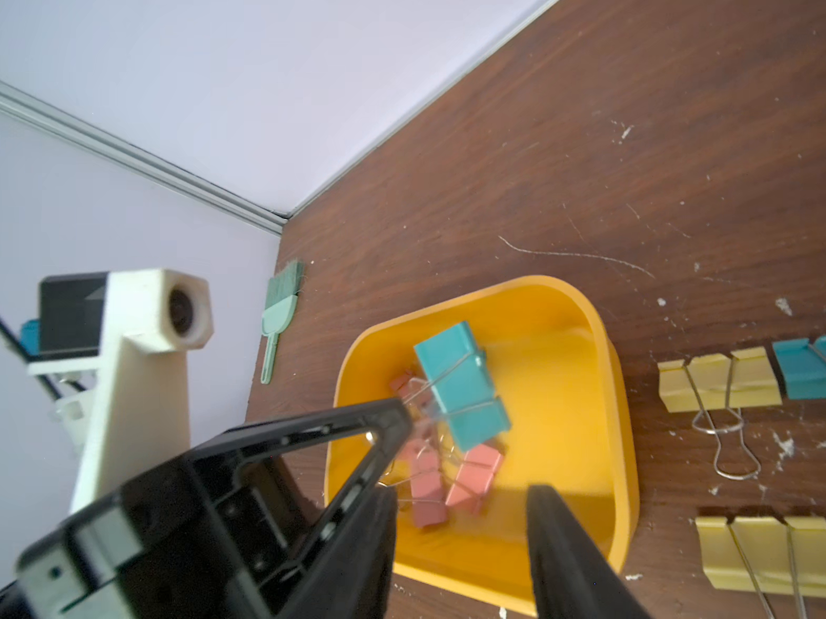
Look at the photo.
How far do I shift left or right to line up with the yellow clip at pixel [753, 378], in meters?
Looks like 0.16m right.
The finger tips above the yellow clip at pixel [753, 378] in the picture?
No.
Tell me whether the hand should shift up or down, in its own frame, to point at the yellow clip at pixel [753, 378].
Move down.
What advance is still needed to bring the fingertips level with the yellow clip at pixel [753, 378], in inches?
It's 3in.
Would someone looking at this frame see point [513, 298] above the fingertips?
Yes.
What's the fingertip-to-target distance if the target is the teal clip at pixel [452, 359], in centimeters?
Around 7cm to the teal clip at pixel [452, 359].
